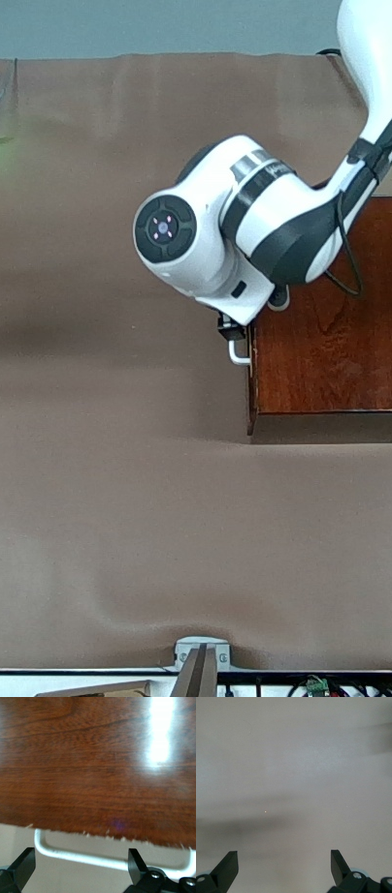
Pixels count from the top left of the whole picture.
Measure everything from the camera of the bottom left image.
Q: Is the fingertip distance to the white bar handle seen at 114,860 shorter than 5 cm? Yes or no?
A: yes
